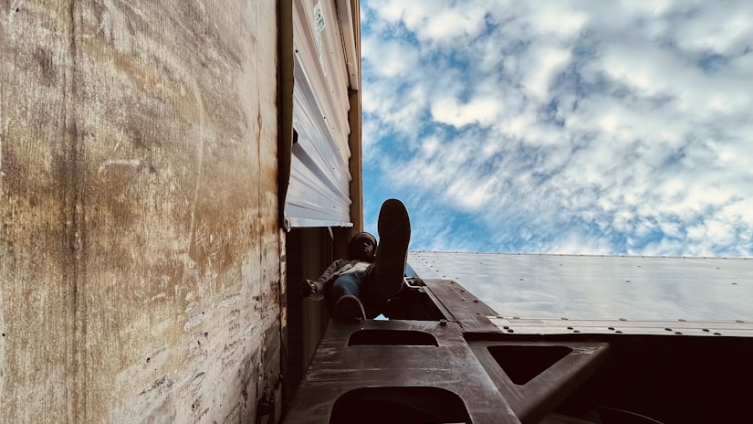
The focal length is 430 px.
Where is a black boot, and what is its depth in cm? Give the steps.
Pixel: (392, 248)
Endpoints: (387, 298), (395, 199)
Size in pixels = √((395 - 387)² + (298 - 199)²) = 99 px
True size ≈ 29.0 cm
Distance from the camera = focal length × true size / size in pixels = 430 × 29.0 / 99 = 126.0 cm
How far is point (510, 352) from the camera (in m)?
1.041
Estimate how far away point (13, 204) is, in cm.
42.8
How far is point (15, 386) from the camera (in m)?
0.425
